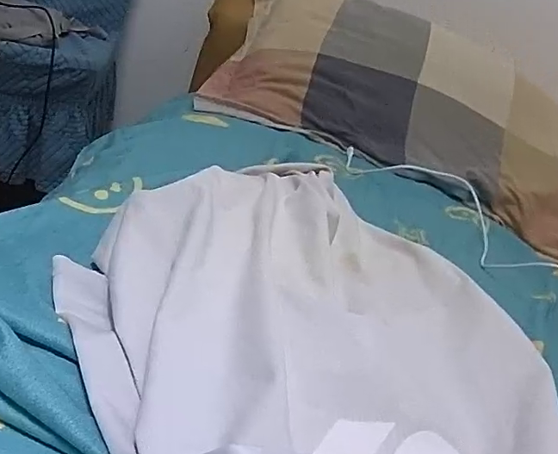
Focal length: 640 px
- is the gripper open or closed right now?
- can't tell, no gripper in view
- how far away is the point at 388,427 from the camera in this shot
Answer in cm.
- 30.4 cm
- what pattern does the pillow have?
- large multicoloured checks
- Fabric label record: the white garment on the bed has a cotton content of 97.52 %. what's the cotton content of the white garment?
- 97.52 %
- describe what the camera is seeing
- A white garment is spread out on a bed with teal bedding, with a pillow and a thin white cable behind it.
